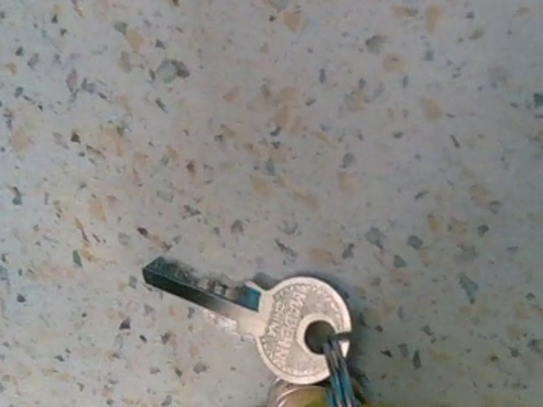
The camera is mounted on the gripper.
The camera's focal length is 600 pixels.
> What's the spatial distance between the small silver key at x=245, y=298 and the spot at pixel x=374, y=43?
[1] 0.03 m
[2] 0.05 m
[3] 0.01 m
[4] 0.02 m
2
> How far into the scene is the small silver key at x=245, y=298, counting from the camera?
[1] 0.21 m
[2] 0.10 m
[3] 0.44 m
2
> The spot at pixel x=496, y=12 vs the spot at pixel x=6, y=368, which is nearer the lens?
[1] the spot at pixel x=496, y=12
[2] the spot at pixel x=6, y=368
1
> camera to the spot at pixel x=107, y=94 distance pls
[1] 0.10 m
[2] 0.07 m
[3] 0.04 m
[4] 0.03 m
1
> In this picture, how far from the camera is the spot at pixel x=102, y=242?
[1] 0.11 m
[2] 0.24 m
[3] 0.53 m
1
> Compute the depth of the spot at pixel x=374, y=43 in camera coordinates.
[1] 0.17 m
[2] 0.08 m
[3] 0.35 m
2
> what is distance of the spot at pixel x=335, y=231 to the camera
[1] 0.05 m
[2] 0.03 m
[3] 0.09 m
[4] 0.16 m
3
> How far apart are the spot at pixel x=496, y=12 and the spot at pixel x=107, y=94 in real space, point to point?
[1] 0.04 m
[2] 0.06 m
2
